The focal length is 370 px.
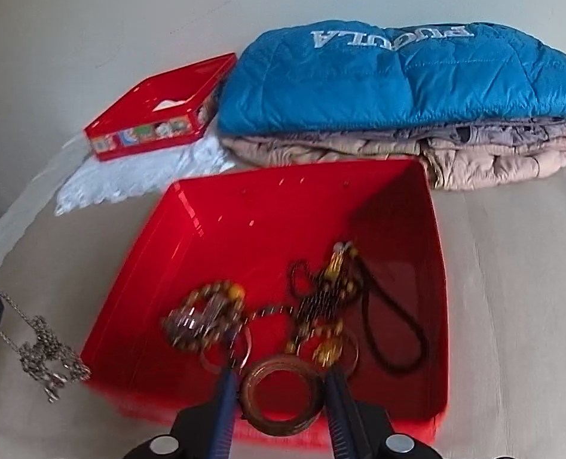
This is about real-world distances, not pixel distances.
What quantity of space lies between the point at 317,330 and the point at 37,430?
291mm

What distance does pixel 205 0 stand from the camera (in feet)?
1.970

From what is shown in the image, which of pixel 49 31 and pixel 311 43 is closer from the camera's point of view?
pixel 311 43

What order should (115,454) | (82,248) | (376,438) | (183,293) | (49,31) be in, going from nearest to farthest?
1. (376,438)
2. (115,454)
3. (183,293)
4. (82,248)
5. (49,31)

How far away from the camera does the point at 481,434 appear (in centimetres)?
18.9

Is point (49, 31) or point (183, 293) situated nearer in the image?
point (183, 293)

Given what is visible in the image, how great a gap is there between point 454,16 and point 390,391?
24.26 inches

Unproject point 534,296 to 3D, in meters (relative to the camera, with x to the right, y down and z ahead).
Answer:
(0.211, 0.049, 0.252)

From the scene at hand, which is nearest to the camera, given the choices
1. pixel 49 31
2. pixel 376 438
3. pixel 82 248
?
pixel 376 438

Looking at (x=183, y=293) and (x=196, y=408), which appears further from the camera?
(x=183, y=293)

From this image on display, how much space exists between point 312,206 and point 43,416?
347 millimetres

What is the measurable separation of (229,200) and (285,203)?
2.38 inches

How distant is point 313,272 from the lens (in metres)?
0.328

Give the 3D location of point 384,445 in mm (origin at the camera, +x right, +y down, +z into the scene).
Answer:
(24, 49, 72)

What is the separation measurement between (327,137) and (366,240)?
0.503 feet

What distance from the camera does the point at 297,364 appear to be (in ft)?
0.384

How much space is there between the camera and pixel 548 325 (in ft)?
0.754

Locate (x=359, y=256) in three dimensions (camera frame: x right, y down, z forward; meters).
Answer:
(0.068, 0.023, 0.319)

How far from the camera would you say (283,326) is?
29.3 centimetres

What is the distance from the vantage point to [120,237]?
444 millimetres

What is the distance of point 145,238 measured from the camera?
0.324 metres

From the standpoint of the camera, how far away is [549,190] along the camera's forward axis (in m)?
0.334

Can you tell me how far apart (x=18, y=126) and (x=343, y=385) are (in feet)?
4.015
